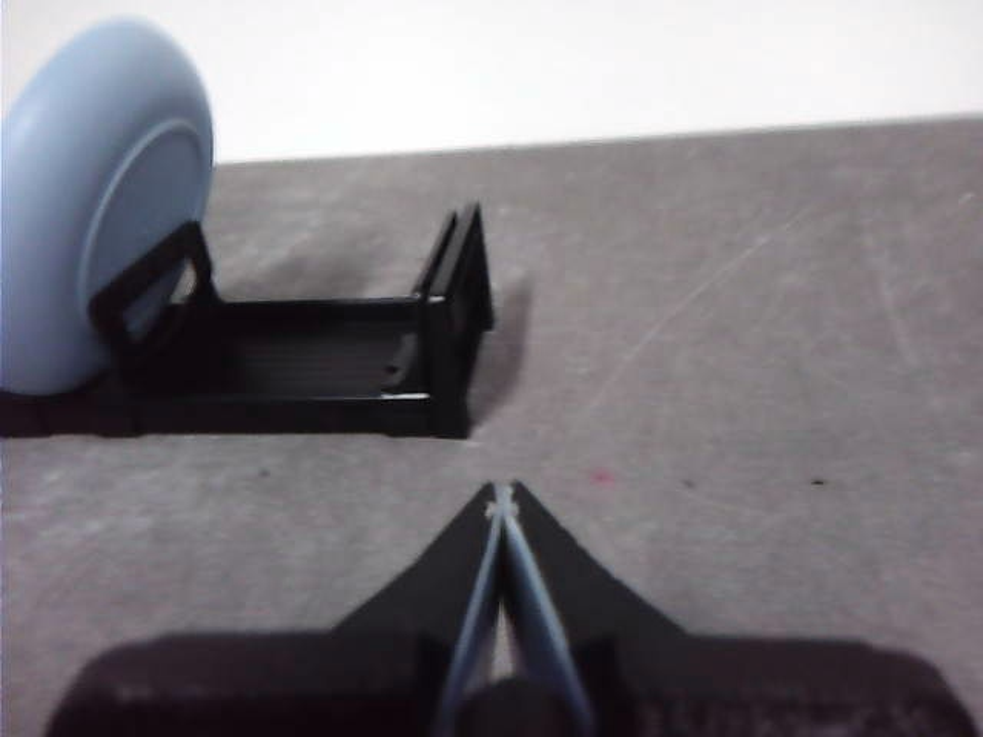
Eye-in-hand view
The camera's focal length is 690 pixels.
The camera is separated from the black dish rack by 37 centimeters.
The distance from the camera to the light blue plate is 29 centimeters.
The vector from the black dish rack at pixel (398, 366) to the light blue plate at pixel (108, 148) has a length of 16 centimeters.
